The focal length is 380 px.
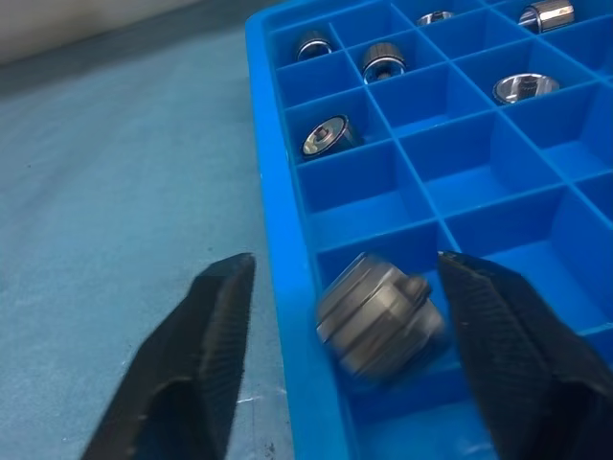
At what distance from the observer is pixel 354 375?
101mm

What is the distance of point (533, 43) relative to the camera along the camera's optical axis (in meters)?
0.214

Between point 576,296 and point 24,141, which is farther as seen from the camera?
point 24,141

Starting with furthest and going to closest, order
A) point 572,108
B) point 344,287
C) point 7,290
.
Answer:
point 7,290
point 572,108
point 344,287

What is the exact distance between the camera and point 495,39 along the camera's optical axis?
0.246 meters

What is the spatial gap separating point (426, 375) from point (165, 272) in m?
0.166

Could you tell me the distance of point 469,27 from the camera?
10.06 inches

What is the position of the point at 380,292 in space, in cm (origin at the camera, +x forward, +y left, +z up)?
(9.8, -1.9, -1.6)

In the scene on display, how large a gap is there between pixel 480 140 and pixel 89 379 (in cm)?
23.0

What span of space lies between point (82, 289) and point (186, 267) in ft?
0.230

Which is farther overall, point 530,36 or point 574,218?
point 530,36

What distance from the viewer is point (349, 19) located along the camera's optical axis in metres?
0.298

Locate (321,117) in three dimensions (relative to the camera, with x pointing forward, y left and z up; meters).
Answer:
(0.230, -0.009, 0.070)

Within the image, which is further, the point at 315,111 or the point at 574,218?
the point at 315,111

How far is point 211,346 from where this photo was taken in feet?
0.218

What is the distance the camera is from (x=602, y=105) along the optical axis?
6.94 inches

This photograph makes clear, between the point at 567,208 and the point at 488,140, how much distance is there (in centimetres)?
5.9

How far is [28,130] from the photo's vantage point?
426mm

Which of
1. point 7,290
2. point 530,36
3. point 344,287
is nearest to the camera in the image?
point 344,287

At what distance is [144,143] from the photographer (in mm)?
335

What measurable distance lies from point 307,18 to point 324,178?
0.180 meters

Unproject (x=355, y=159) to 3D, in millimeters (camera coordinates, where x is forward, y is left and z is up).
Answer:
(190, -25, 36)

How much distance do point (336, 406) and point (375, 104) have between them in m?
0.164
